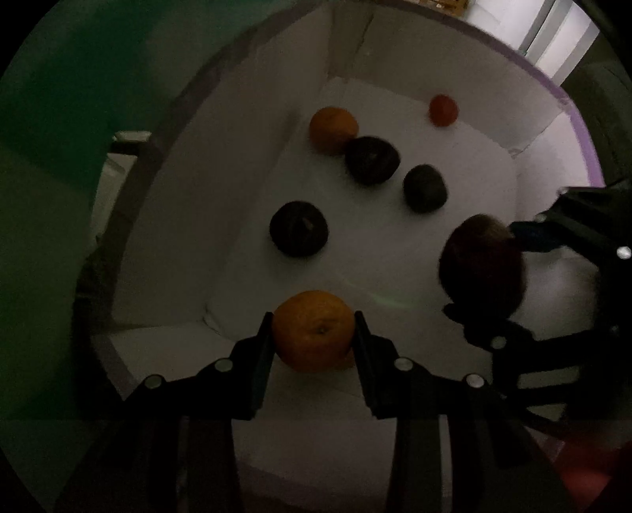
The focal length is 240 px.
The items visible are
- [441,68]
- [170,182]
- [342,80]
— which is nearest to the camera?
[170,182]

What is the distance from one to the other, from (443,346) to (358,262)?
0.098 meters

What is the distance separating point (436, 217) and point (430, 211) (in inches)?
0.50

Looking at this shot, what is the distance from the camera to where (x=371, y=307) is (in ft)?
0.566

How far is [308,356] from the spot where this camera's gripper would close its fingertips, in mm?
33

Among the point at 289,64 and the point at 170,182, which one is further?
the point at 289,64

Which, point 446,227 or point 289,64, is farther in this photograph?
point 446,227

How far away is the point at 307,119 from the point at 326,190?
7.8 cm

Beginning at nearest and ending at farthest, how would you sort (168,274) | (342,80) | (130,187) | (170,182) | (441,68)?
(130,187) → (170,182) → (168,274) → (441,68) → (342,80)

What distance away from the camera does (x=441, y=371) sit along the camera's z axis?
163 millimetres

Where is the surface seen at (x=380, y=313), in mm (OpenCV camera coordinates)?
(49, 40, 172)

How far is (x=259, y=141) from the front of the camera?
154 mm

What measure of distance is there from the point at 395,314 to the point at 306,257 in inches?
3.08

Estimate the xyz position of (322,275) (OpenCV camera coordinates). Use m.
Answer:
(0.005, 0.012, 0.179)

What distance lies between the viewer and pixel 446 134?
0.657ft

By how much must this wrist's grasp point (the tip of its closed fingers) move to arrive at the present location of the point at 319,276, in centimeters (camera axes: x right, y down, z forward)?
(0.4, -2.3, 4.8)

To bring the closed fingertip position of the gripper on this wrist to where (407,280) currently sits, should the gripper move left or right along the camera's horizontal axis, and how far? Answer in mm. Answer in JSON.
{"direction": "right", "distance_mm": 71}

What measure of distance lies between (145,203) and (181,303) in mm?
76

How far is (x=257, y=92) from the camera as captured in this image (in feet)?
0.408

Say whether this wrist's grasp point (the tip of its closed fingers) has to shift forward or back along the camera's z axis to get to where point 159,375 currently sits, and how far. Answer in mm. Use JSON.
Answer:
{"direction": "back", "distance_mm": 68}

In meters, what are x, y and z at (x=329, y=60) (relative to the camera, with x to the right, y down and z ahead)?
(0.014, -0.199, 0.184)

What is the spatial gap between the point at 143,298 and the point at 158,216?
4.5cm

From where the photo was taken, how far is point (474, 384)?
0.197 ft

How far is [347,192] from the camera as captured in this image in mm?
190

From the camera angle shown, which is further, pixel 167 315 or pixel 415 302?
pixel 415 302

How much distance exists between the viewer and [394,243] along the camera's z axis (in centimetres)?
18.1

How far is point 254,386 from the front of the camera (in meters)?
0.069
